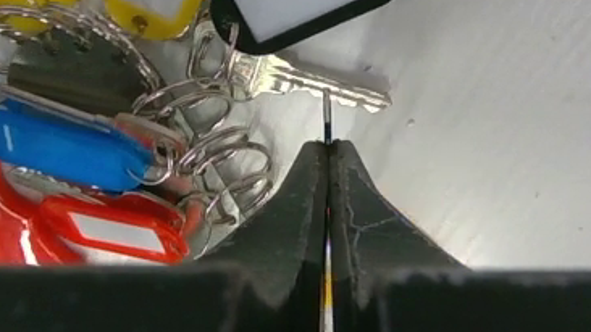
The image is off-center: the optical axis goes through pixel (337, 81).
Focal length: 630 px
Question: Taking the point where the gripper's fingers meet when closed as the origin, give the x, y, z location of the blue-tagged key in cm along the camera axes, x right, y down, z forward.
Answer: (-6.3, 0.3, 1.4)

